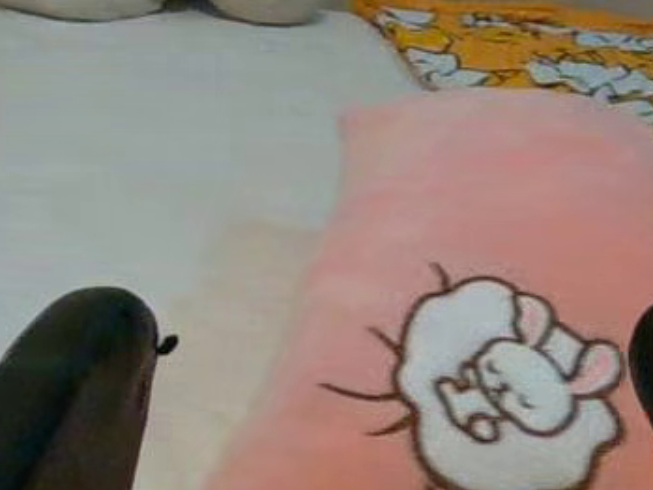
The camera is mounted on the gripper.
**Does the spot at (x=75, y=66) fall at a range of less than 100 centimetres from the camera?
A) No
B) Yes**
B

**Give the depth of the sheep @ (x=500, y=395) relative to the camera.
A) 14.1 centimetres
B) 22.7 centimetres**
B

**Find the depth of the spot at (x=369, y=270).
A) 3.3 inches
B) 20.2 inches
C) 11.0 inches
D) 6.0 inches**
C

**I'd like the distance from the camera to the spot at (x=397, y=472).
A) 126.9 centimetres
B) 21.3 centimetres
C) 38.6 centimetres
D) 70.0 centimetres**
B

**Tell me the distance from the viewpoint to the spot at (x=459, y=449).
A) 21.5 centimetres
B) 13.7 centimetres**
A

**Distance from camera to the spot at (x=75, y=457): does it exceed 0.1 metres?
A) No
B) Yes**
A

